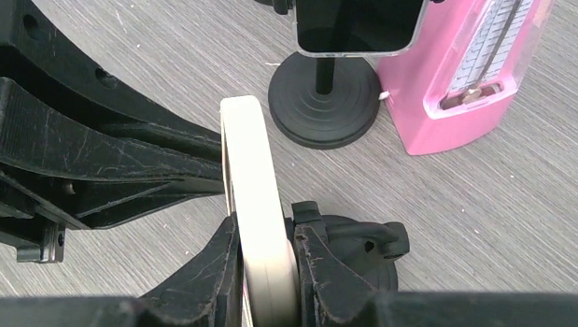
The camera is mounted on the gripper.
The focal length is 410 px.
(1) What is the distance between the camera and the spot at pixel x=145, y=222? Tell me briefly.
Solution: Roughly 0.388 m.
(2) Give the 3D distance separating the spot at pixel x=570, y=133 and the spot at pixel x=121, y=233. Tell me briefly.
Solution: Looks like 0.444 m.
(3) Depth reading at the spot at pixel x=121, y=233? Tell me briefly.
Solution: It's about 0.387 m away.
